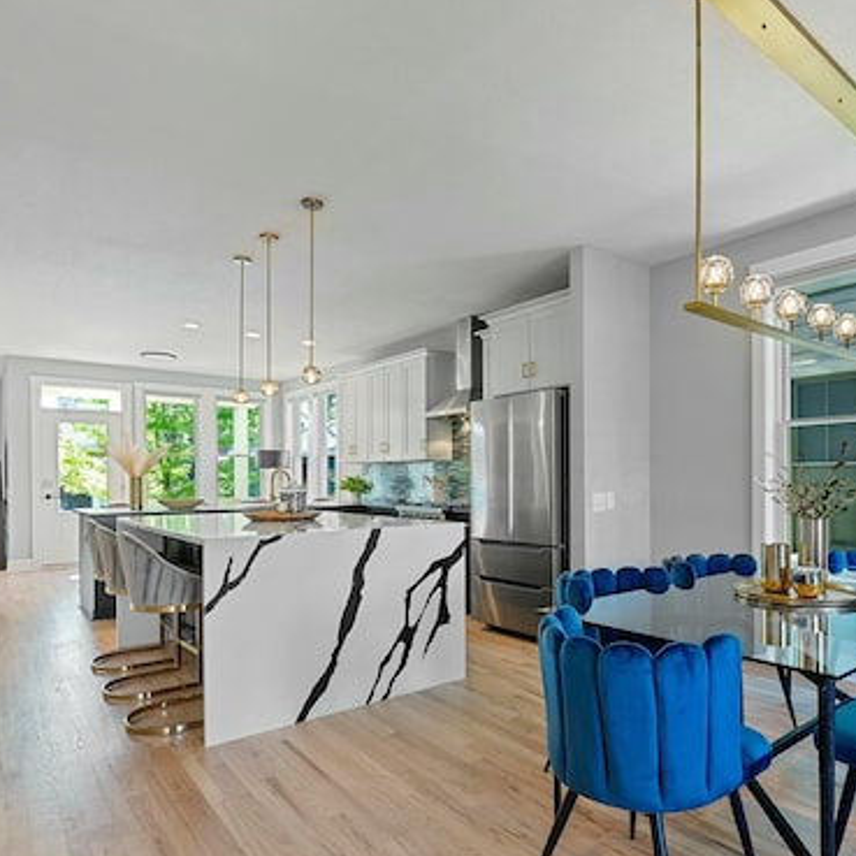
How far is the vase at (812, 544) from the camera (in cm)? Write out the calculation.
Opposite edges: (822, 517), (822, 572)
Actual span ≈ 19.9 cm
Span in the image = 572 − 517 = 55 px
Focal length ≈ 690 px
Depth = focal length × actual span ÷ span in the image = 690 × 19.9 ÷ 55 = 249.7 cm
